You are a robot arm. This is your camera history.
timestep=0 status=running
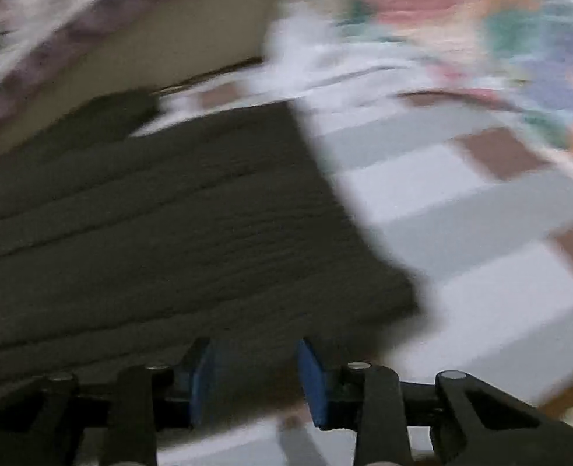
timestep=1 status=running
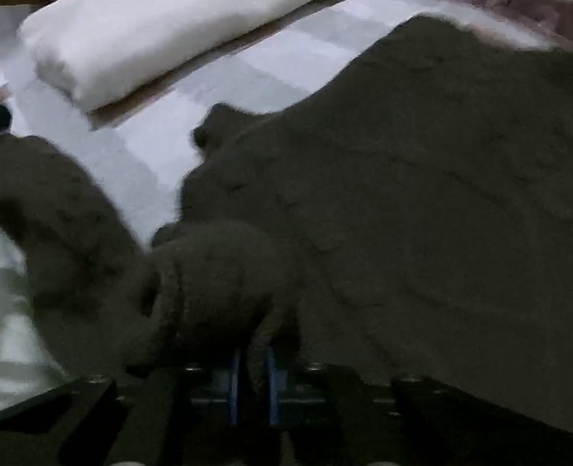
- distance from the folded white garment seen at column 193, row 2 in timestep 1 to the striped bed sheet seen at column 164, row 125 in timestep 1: 136 mm
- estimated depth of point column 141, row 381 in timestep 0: 86 mm
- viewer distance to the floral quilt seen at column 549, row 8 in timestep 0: 344 mm
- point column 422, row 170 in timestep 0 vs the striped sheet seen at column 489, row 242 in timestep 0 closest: the striped sheet seen at column 489, row 242 in timestep 0
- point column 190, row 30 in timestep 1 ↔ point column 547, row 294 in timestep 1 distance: 355 mm
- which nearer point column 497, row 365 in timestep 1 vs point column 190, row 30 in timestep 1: point column 497, row 365 in timestep 1
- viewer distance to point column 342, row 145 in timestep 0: 389 mm
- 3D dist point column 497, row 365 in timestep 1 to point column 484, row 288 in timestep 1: 37 mm
